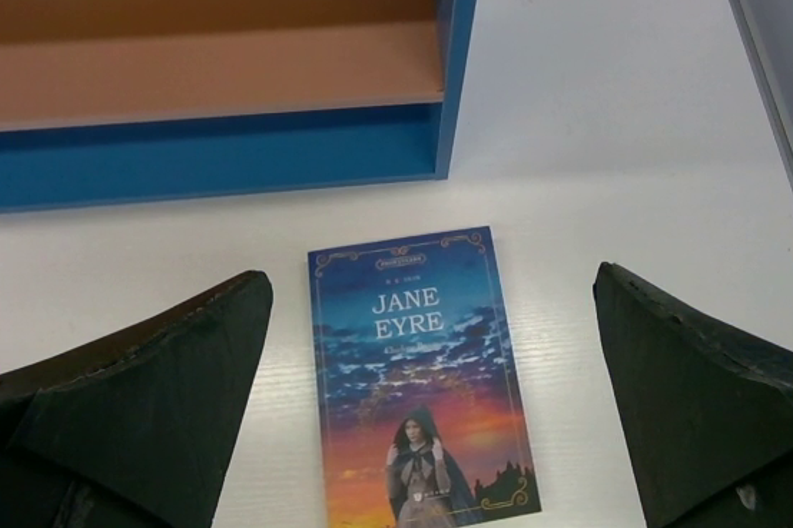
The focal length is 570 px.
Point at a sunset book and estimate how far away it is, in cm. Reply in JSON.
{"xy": [424, 429], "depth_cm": 39.4}
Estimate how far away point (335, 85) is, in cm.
36.1
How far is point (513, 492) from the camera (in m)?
0.383
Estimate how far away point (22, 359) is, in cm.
41.6
